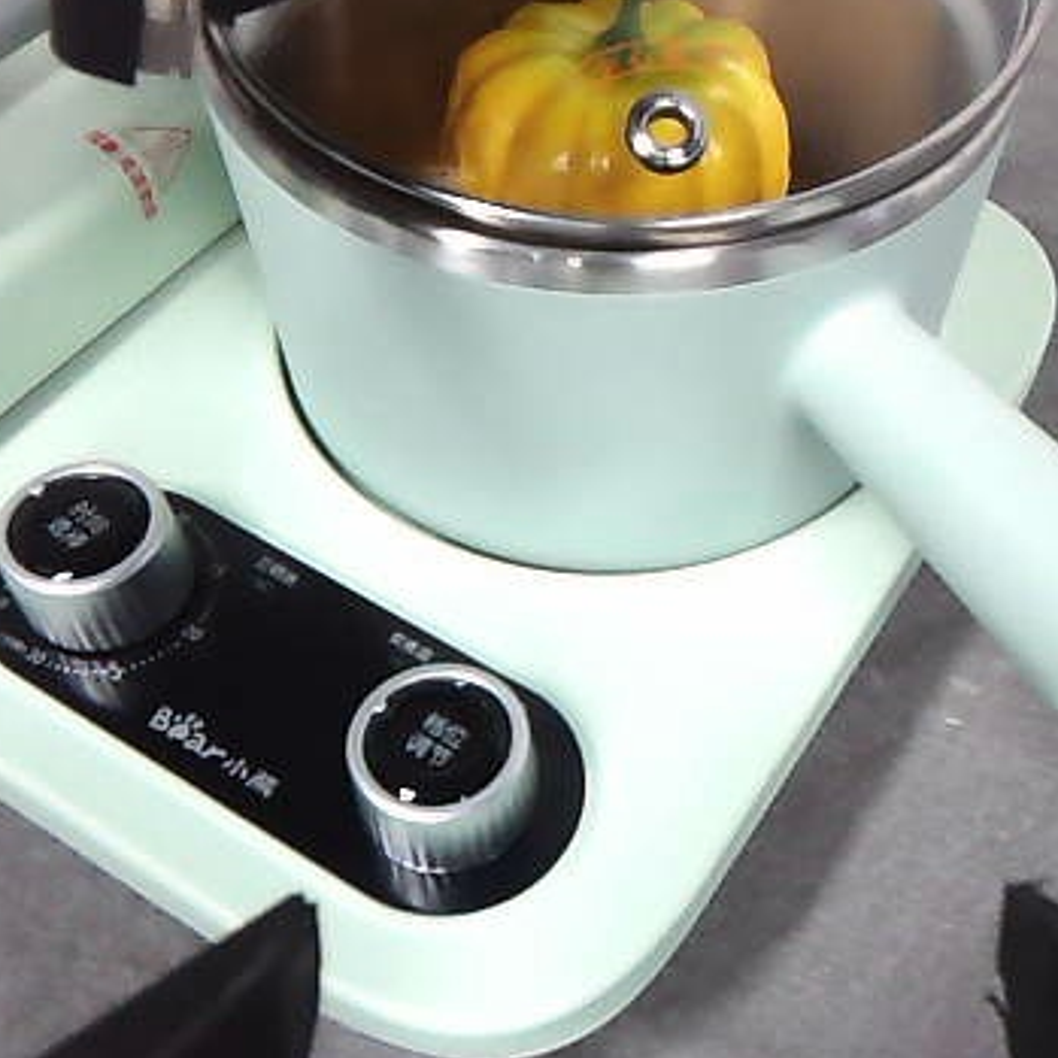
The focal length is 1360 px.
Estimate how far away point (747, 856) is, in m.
0.32
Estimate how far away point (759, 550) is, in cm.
29.5
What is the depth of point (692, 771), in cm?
26.5
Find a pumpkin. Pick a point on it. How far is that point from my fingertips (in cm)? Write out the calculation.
Where the fingertips would meet: pixel (665, 936), depth ≈ 12.3 cm
Pumpkin: pixel (616, 98), depth ≈ 29.7 cm
Ahead = object depth - fingertip depth = 29.7 - 12.3 = 17.4 cm
Right of the fingertips ≈ -0.9 cm
Down from the fingertips ≈ -14.0 cm
Straight-line distance = √(ahead² + right² + down²) = √(17.4² + (-0.9)² + (-14.0)²) = 22.4 cm
